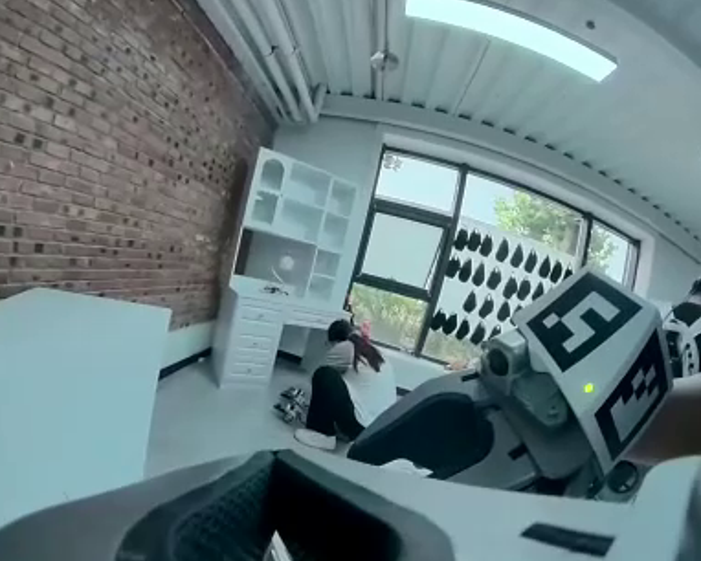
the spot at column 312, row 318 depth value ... 220 cm
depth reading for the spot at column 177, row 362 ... 183 cm
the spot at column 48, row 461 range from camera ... 16 cm
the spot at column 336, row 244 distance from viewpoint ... 265 cm
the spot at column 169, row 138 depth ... 135 cm
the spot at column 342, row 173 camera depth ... 293 cm
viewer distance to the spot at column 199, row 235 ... 190 cm
